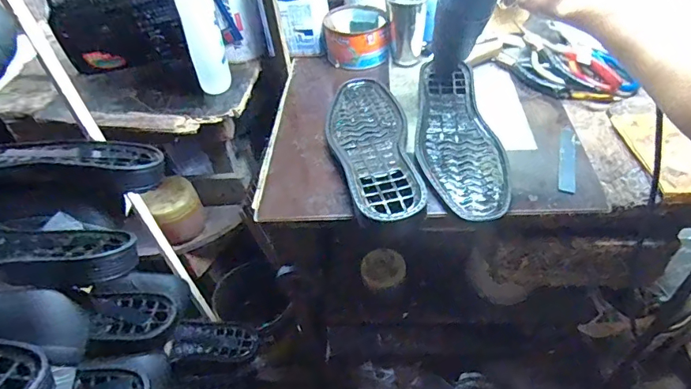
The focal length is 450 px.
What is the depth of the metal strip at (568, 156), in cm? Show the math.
Endpoints: (567, 126), (567, 193)
Real span: about 8.2 cm
Apparent span = 193 - 126 = 67 px
Distance = focal length * real span / apparent span = 450 * 8.2 / 67 = 55.1 cm
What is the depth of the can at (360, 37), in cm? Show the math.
Endpoints: (323, 37), (390, 37)
Real span: about 10.7 cm
Apparent span = 390 - 323 = 67 px
Distance = focal length * real span / apparent span = 450 * 10.7 / 67 = 71.9 cm
